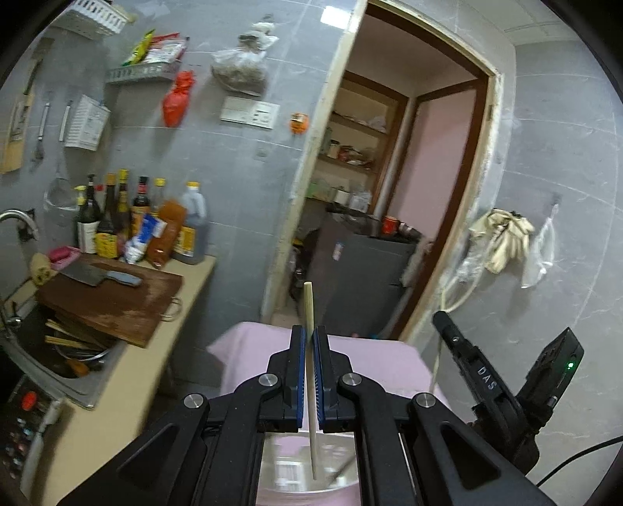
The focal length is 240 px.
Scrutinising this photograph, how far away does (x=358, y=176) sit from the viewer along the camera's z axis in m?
2.063

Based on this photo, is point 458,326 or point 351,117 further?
point 351,117

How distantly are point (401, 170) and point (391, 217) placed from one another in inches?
27.04

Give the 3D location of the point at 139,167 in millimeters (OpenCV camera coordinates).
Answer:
(-573, -358, 616)

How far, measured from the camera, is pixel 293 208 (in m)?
0.779

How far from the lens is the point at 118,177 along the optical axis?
578 mm

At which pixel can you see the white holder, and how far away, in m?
(284,473), 0.247 m

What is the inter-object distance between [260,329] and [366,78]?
213.9 cm

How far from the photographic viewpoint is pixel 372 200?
1.985 meters

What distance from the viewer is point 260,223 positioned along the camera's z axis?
778mm

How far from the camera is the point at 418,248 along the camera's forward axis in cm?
131.4

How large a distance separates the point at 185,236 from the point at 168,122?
370 millimetres

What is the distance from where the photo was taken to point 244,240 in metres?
0.794

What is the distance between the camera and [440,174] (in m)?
1.271

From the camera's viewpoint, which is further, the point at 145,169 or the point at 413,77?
the point at 413,77

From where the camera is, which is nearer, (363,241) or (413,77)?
(363,241)

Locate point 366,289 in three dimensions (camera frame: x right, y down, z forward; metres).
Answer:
(0.349, 0.107, 1.388)

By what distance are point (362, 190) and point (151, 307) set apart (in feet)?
6.502

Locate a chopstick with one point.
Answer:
(310,311)
